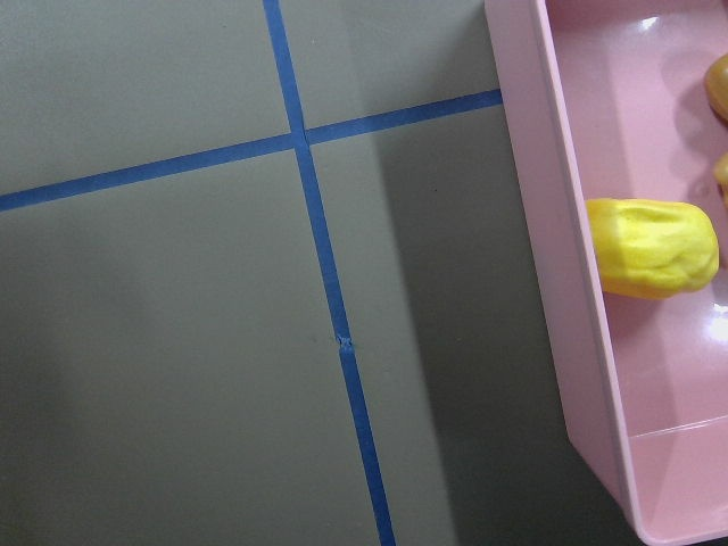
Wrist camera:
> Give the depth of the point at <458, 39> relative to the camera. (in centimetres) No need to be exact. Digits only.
34
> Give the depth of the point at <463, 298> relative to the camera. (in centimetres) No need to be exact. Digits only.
34
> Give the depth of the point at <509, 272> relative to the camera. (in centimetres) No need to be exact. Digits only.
34
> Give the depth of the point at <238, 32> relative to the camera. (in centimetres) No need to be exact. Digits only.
34
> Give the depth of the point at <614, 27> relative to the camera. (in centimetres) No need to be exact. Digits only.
33
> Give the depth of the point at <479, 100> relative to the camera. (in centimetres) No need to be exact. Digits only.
34
